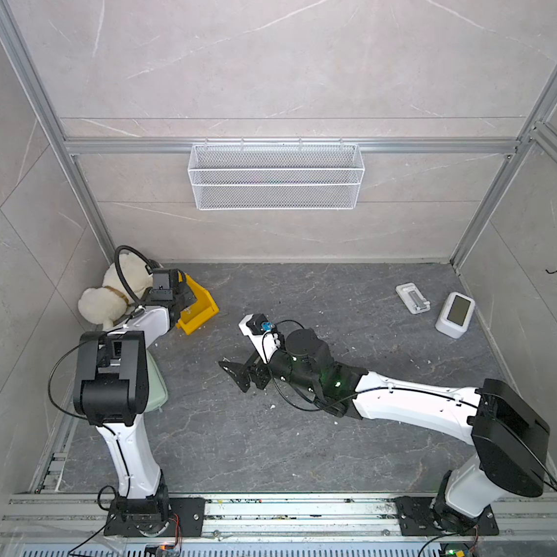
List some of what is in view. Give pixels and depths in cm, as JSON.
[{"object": "white wire mesh basket", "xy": [226, 180], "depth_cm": 90.5}]
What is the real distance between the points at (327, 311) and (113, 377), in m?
0.71
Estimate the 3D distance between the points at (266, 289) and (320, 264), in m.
0.22
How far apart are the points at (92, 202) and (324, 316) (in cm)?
77.4
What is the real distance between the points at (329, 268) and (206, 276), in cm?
41.9
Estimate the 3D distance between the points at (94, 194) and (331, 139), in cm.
70.9
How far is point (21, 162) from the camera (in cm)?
81.0
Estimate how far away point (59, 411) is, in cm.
49.4
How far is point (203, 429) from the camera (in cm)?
87.5
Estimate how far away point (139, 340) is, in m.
0.55
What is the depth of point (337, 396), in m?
0.59
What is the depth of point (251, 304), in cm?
112.2
